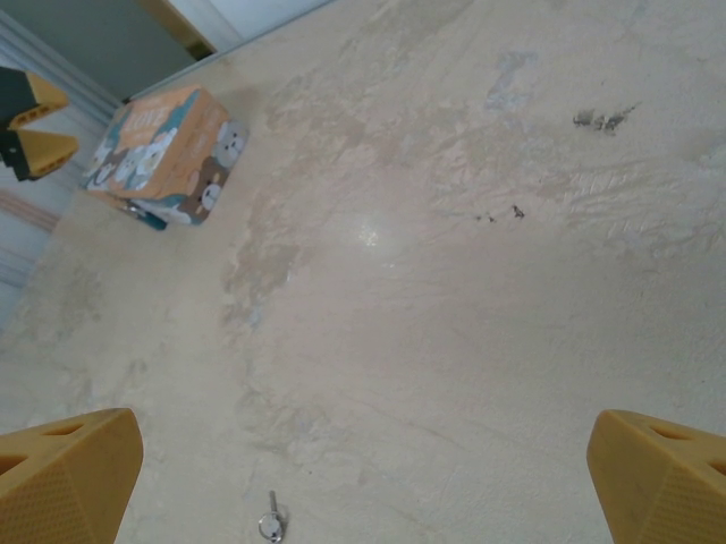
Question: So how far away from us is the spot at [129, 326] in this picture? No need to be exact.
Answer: 46 centimeters

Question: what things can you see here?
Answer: a bear-printed box, a small metal key-like item, yellow gripper fingers

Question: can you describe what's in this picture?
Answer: a worn beige surface seen from between yellow gripper fingers, with a colorful bear-printed box near the far left corner and a small metal key-like item at the bottom.

